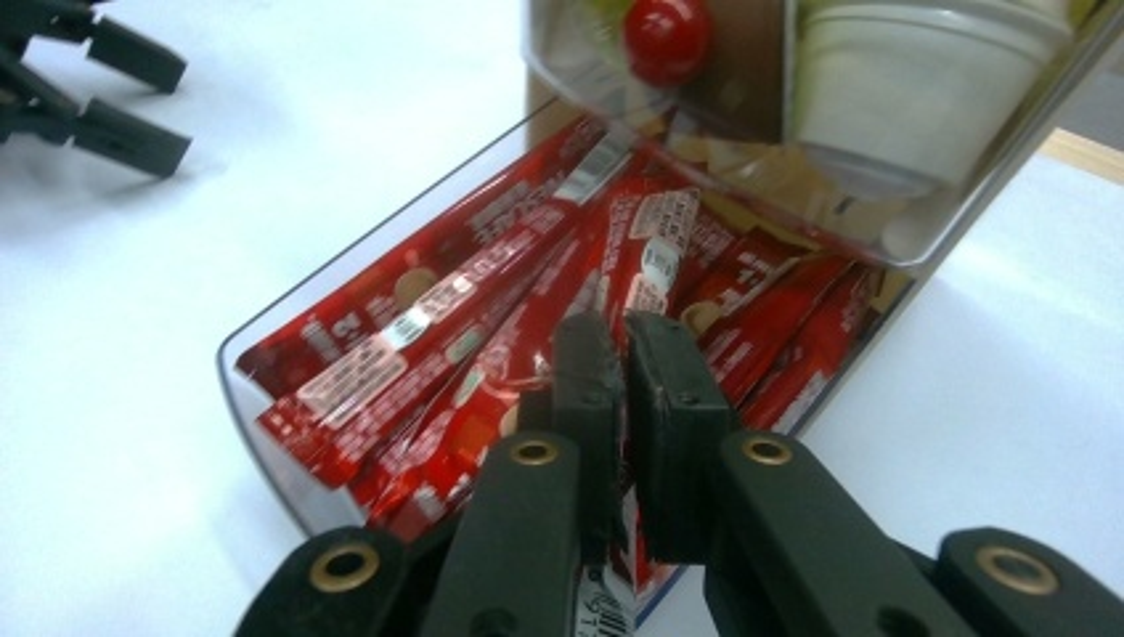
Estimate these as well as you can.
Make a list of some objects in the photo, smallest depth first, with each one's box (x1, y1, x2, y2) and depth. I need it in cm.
1. red cherry tomato: [623, 0, 710, 88], 10.5 cm
2. white plastic cup: [795, 0, 1071, 199], 10.6 cm
3. clear plastic bin: [525, 0, 1124, 268], 11.0 cm

